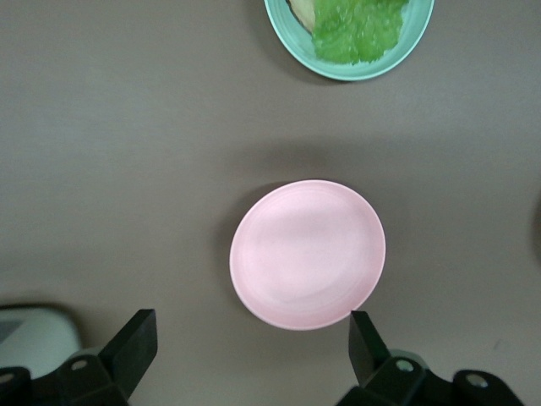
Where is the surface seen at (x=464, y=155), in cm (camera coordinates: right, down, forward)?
(25.8, -6.9, 43.8)

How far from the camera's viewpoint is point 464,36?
40.3 cm

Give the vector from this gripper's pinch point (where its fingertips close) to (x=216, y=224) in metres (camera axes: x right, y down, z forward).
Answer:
(-0.059, -0.040, 0.241)

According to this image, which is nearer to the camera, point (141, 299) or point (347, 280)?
point (141, 299)

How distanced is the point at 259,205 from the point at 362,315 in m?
0.252

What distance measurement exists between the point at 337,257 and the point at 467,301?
22.8cm

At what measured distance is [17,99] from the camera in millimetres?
341

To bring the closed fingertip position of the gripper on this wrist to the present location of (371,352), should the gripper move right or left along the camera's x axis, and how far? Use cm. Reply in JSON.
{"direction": "right", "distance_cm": 4.5}

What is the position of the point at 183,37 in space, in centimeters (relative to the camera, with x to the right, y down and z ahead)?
(-9.8, -18.4, 35.4)

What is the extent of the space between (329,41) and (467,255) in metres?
0.355

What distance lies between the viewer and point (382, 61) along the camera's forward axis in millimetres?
381

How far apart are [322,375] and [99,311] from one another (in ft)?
1.049

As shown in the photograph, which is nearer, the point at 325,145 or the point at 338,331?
the point at 325,145

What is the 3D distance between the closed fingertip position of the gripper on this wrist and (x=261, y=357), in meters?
0.326

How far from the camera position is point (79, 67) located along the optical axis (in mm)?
344

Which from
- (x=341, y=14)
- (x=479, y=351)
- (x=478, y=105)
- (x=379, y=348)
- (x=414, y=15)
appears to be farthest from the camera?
(x=479, y=351)

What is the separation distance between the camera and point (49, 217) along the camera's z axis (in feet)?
1.217

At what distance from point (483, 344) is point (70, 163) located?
0.635m

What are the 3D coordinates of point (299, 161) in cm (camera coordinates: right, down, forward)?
(3.3, -5.6, 40.4)

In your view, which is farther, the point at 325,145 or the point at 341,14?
the point at 325,145

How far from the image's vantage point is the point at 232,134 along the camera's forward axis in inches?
15.14

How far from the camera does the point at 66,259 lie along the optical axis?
0.384 m

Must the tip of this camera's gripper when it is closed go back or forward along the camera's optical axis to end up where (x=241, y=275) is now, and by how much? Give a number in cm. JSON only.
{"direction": "forward", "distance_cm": 24.4}

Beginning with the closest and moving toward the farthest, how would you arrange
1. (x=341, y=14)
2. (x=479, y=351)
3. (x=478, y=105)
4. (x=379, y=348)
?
(x=379, y=348) → (x=341, y=14) → (x=478, y=105) → (x=479, y=351)

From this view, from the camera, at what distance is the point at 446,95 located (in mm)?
416

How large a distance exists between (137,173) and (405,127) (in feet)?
1.094

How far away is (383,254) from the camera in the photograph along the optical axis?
417mm
